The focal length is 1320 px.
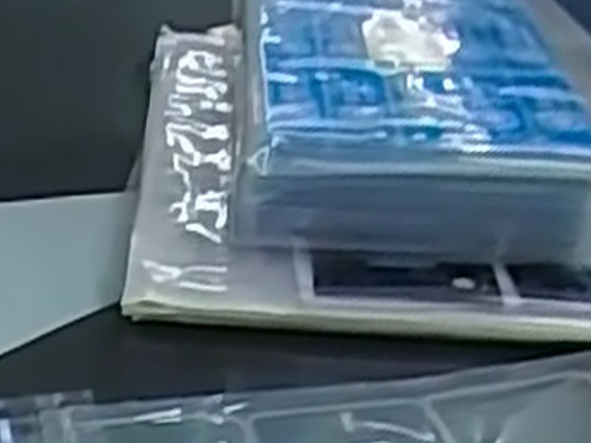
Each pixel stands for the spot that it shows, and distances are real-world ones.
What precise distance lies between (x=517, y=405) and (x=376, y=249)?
0.073m

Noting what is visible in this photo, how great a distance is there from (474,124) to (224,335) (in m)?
0.107

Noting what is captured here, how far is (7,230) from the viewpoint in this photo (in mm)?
490

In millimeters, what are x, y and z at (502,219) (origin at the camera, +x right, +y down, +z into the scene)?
(66, 0, 431)

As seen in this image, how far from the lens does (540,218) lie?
43.2 cm

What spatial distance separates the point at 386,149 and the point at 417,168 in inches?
0.53

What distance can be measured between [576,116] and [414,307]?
0.314ft

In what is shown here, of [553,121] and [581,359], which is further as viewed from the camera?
[553,121]

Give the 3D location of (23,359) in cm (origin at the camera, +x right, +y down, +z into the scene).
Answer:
(-8.6, 4.4, 41.1)

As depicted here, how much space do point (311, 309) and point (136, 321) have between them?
0.056 m

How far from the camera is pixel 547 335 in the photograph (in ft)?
1.353

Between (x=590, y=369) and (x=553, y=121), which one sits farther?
(x=553, y=121)

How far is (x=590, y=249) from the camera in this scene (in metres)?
0.442

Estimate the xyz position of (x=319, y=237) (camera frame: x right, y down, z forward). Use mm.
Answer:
(8, 5, 433)

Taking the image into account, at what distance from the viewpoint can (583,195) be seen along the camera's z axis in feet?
1.416

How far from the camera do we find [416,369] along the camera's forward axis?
15.79 inches

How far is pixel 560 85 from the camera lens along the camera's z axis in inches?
18.44

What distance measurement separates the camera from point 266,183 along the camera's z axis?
419 mm

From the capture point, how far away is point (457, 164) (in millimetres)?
428

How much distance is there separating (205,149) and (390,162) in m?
0.104
